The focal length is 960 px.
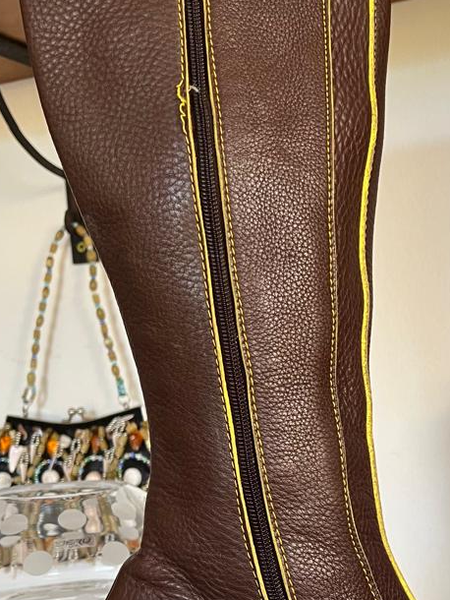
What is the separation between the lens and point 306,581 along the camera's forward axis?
0.43 metres

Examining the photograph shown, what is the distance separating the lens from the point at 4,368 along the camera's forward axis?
105 centimetres

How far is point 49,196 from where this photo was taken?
41.1 inches

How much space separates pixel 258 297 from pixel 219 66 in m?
0.10

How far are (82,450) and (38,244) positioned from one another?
0.23 m

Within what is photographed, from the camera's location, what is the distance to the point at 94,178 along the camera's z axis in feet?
1.49

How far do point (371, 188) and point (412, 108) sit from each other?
44cm

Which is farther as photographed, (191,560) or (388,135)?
(388,135)

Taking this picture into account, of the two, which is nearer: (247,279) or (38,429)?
(247,279)

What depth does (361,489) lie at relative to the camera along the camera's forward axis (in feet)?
1.48

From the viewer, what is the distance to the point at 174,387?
0.45 m

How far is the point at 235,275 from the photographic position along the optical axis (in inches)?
17.1

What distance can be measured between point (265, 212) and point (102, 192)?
76 millimetres

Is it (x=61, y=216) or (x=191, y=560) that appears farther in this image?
(x=61, y=216)

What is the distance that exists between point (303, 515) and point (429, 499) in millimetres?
462

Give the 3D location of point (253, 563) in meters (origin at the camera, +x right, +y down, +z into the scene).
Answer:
(0.01, 0.12, 0.43)

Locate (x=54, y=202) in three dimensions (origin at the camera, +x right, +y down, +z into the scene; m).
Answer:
(-0.18, -0.10, 1.04)

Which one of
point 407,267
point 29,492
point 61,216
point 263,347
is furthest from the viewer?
point 61,216

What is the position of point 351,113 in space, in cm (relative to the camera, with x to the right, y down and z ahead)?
(6, -9, 45)

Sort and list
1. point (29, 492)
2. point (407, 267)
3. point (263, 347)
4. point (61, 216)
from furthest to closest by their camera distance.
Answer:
1. point (61, 216)
2. point (407, 267)
3. point (29, 492)
4. point (263, 347)

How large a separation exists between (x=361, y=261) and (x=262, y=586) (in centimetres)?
16

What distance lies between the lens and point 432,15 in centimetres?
87

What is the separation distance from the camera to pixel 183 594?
17.3 inches
